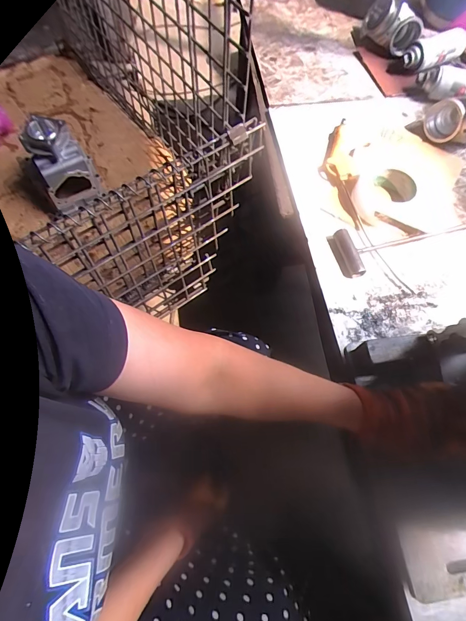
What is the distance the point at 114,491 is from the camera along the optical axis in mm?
299

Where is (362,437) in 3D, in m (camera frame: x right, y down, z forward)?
(0.155, 0.152, 0.416)

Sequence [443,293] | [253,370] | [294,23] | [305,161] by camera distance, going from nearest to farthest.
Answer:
[253,370]
[443,293]
[305,161]
[294,23]

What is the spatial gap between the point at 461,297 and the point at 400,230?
147mm

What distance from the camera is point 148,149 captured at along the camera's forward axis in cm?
107.0

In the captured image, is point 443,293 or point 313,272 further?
point 313,272

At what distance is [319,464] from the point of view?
0.938 meters

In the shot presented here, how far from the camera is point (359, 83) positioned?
2.516 ft

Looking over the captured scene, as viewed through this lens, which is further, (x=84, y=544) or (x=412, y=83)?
(x=412, y=83)

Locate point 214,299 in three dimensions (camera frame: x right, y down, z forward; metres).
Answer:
(-0.055, -0.032, 1.047)

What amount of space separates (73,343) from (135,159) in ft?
3.183

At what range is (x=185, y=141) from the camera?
918 mm

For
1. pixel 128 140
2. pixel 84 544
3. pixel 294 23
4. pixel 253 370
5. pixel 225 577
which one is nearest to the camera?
pixel 84 544

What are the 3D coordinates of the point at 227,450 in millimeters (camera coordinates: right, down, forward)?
(-17, 397, 988)

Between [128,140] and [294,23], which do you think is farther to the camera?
[128,140]

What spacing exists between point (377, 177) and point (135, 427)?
1.972ft

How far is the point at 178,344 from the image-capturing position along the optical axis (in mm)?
316

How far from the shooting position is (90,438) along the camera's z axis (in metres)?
0.272

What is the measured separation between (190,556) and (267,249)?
2.341ft

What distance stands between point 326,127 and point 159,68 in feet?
1.337

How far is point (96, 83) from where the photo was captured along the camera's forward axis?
1111mm

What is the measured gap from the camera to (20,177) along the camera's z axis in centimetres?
100.9

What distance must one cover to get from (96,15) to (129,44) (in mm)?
154
